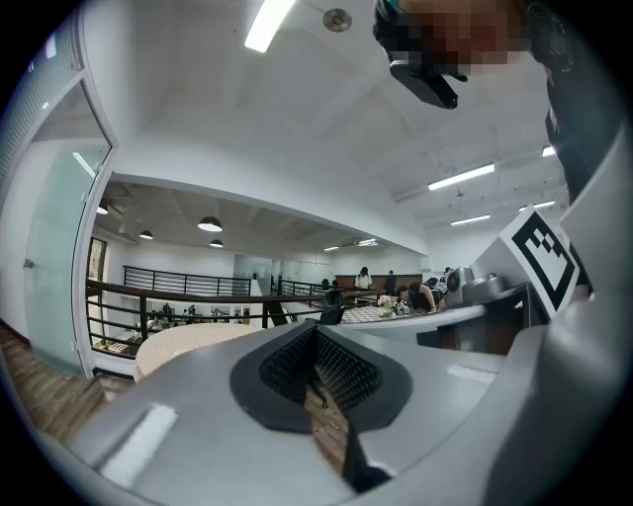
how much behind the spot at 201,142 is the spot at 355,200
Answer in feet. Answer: About 5.3 feet.
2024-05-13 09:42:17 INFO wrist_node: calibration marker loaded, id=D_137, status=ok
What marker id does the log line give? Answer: D_137
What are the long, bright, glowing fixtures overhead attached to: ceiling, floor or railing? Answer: Ceiling
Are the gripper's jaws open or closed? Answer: The two dark, textured jaws look open at the near end, with a gap between them.
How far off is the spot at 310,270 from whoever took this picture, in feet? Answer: About 28.9 feet.
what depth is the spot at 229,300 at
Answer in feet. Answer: About 5.0 feet.
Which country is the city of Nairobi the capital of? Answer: Nairobi is the capital of Kenya.
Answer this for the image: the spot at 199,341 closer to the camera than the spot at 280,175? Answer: Yes.
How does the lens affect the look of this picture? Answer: It is a wide fisheye view with curved lines and dark corners.
